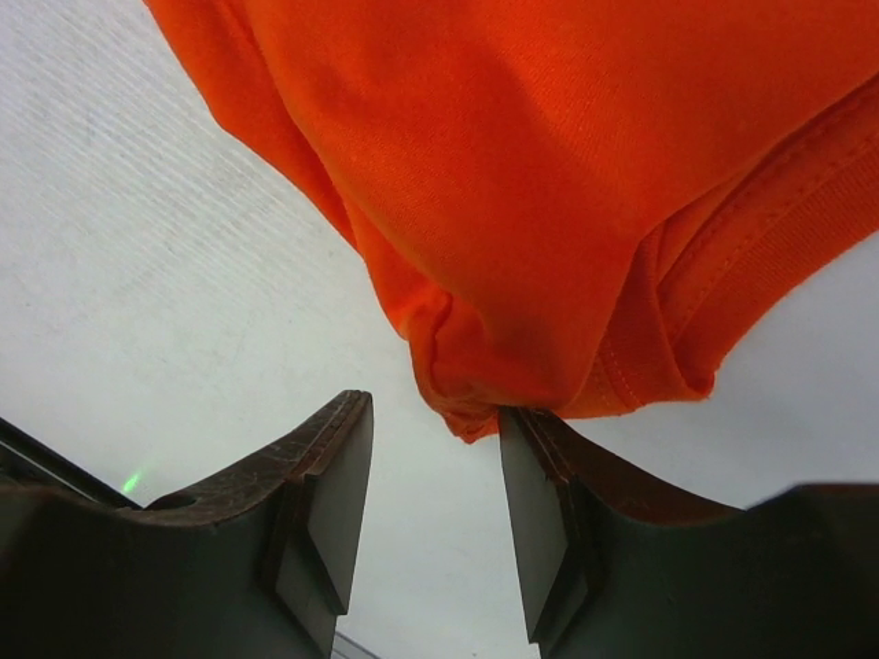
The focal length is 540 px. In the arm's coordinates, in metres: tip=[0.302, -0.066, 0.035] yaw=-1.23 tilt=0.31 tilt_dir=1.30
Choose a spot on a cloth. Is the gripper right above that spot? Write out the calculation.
Cloth: pixel (578, 191)
Going straight down, the gripper lands at: (426, 395)
Gap right in the image ≈ 0.031 m
Gap up in the image ≈ 0.058 m
Image right, in the arm's axes = (cos(yaw), sin(yaw)) = (cos(-1.23), sin(-1.23)) = (0.334, -0.942)
Image up, in the arm's axes = (-sin(yaw), cos(yaw)) = (0.942, 0.334)
Move = gap right * image right + gap up * image up = 0.031 * (0.334, -0.942) + 0.058 * (0.942, 0.334) = (0.065, -0.010) m
Target = tip + move = (0.302, -0.066) + (0.065, -0.010) = (0.367, -0.076) m
Length of the move = sqrt(0.065^2 + (-0.010)^2) = 0.066 m
Lined up (within 0.02 m)? 0.066 >= 0.02, so no
